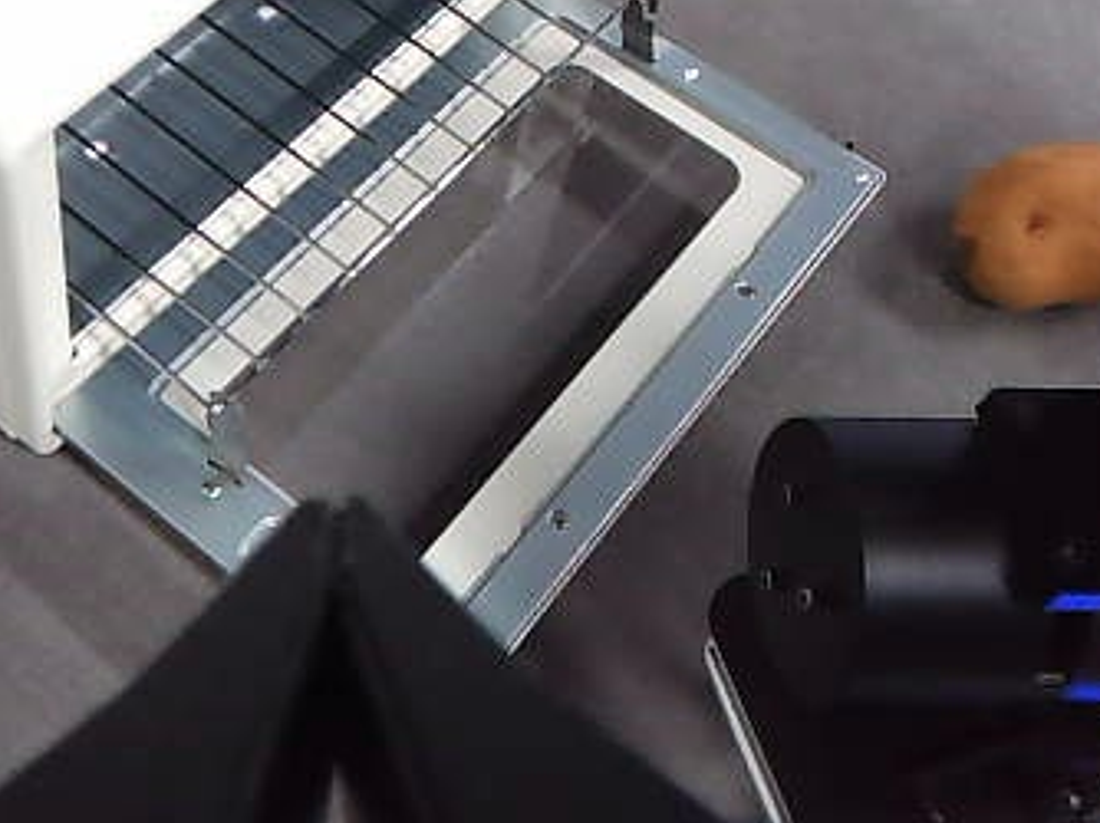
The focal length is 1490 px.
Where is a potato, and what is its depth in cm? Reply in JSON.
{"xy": [1068, 218], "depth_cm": 56.7}
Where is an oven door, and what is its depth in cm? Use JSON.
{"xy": [571, 281], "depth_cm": 59.1}
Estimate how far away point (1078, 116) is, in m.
0.664
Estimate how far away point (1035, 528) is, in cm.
31.6
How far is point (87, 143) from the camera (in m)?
0.552
